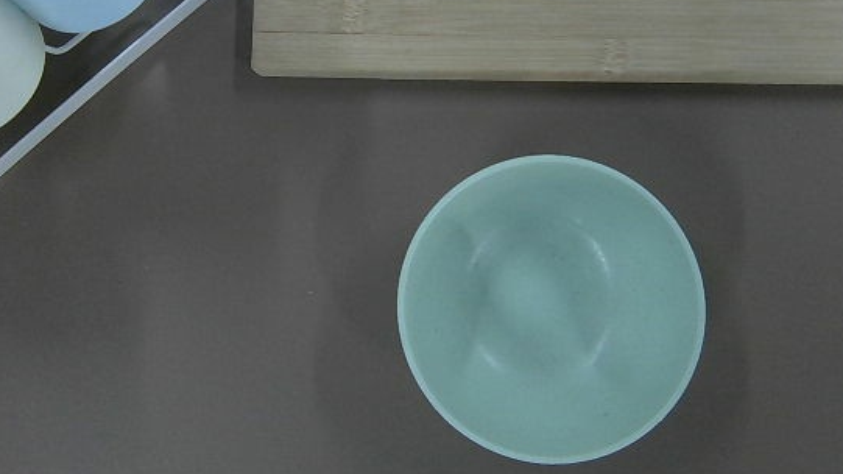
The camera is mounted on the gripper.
Side to side, the width of the bowl at pixel [550, 306] is about fourteen centimetres.
The bowl at pixel [550, 306] is at a depth of thirty-eight centimetres.
